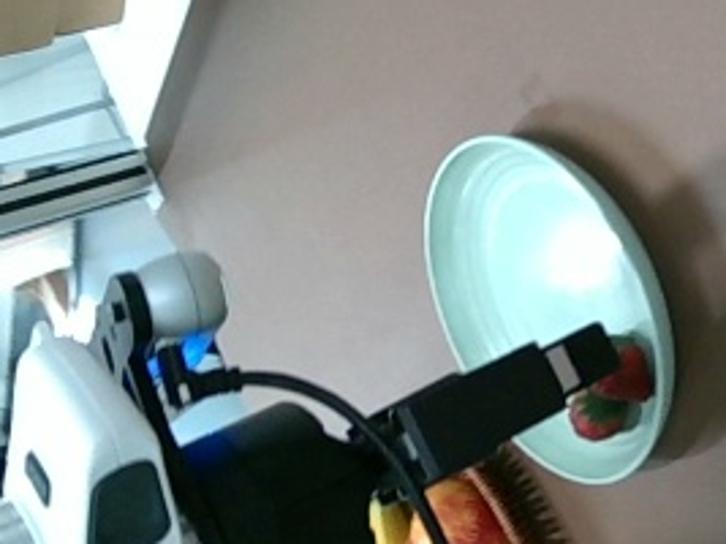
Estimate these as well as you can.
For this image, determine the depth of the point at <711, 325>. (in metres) That's 0.464 m.
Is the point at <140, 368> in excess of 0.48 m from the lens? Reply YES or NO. NO.
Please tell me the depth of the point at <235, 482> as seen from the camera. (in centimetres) I'd estimate 36.5 cm.
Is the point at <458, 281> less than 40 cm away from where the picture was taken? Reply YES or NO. NO.
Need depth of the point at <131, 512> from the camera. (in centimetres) Somewhere near 31.5 cm.
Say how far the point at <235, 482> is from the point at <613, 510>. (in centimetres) ~29.3 cm
